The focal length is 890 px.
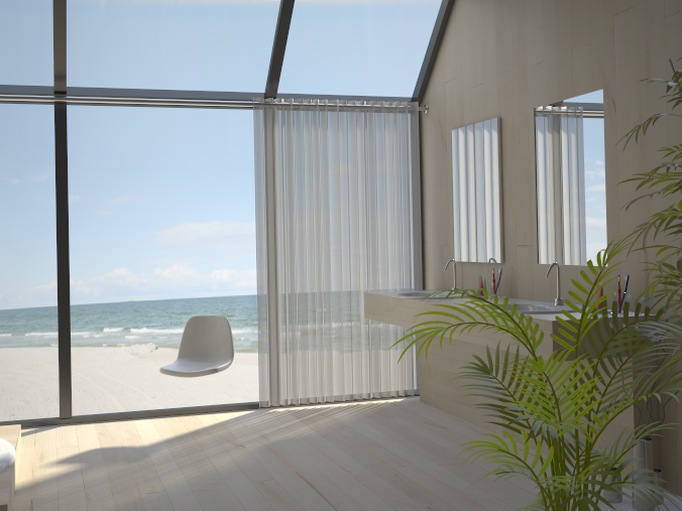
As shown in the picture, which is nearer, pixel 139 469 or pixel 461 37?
pixel 139 469

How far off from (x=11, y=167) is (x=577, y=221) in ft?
41.6

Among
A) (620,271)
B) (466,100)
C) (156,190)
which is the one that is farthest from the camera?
(156,190)

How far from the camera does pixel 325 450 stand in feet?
16.0

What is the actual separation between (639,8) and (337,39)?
12.6m

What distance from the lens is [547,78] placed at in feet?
15.7

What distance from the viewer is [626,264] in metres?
4.19

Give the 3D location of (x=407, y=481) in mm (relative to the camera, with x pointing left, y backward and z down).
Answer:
(-310, -4222, 1058)

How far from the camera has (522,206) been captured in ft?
16.7

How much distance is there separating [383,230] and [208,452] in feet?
6.89

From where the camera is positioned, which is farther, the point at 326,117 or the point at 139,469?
the point at 326,117

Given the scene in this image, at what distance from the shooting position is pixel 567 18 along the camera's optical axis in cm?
459

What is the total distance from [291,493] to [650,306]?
2.02 meters

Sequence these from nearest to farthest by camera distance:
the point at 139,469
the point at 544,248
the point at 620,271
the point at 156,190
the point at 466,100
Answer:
the point at 620,271
the point at 139,469
the point at 544,248
the point at 466,100
the point at 156,190

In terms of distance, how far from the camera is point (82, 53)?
15.6 meters

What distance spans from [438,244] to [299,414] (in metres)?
1.51

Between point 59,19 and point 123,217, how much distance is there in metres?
10.7

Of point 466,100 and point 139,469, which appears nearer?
point 139,469

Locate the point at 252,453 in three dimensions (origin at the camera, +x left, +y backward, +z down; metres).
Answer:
(0.47, -4.84, 1.06)

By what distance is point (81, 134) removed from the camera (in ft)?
51.1

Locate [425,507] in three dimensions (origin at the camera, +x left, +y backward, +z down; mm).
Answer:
(-356, -3811, 1065)

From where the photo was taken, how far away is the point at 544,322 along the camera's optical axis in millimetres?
3887

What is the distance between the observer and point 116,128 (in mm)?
15742
